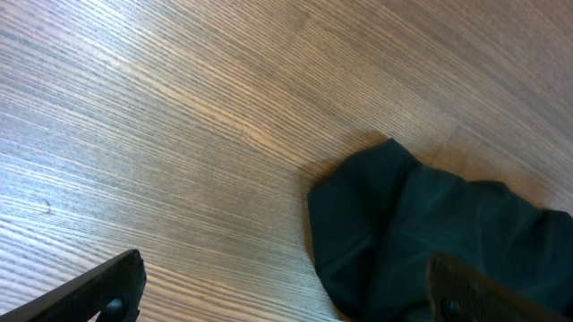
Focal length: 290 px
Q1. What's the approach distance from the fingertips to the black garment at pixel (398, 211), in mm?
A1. The black garment at pixel (398, 211): 136 millimetres.

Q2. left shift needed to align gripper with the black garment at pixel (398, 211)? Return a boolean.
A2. false

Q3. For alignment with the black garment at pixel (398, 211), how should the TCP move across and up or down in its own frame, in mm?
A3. Move 97 millimetres right and 77 millimetres down.

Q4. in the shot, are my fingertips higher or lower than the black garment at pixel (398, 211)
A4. The fingertips are lower in the shot.

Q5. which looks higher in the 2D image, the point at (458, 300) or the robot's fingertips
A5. In the 2D image, the robot's fingertips appear higher than the point at (458, 300).

